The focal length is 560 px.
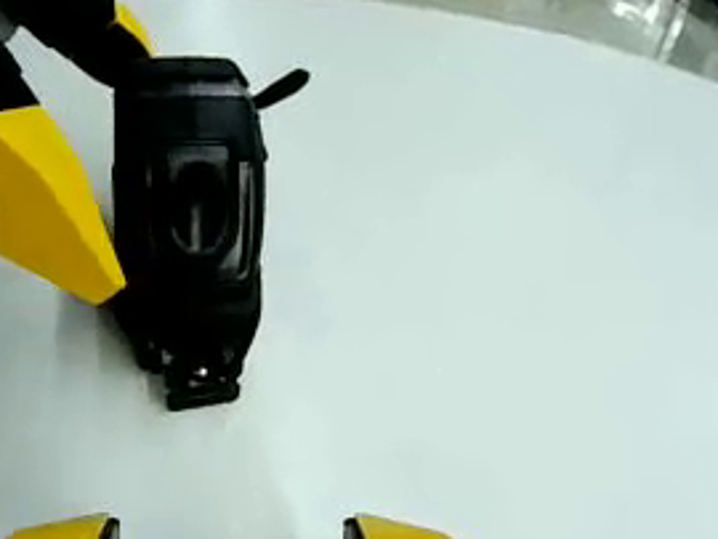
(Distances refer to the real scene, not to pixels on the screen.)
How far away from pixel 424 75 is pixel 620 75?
13.30 inches

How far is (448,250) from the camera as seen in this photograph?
268 millimetres

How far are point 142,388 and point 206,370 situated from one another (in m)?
0.024

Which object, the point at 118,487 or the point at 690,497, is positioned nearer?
the point at 118,487

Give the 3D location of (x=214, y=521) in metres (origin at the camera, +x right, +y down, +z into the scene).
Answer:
(-0.039, 0.075, 0.150)

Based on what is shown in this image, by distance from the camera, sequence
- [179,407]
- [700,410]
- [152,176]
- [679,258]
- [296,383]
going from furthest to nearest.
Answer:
1. [679,258]
2. [700,410]
3. [296,383]
4. [179,407]
5. [152,176]

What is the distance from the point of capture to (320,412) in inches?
7.37

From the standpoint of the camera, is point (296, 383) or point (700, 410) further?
point (700, 410)

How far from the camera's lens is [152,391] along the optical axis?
175mm

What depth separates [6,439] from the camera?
0.477 ft

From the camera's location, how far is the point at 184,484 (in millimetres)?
155

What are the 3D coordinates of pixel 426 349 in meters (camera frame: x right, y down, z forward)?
(0.027, 0.031, 0.220)

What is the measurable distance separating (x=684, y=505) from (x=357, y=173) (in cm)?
22.9

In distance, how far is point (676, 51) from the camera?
3974 mm

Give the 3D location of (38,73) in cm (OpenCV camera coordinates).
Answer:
(-20.9, -13.3, 31.4)

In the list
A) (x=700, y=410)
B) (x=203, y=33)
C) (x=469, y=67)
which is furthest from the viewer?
(x=469, y=67)

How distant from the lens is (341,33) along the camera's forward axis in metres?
0.451

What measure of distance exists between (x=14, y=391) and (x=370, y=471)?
0.121 meters

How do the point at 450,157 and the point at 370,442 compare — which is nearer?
the point at 370,442

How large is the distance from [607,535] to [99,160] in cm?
28.4

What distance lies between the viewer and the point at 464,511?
17.4 cm

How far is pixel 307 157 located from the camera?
0.296 meters

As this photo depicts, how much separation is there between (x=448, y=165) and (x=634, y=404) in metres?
0.171
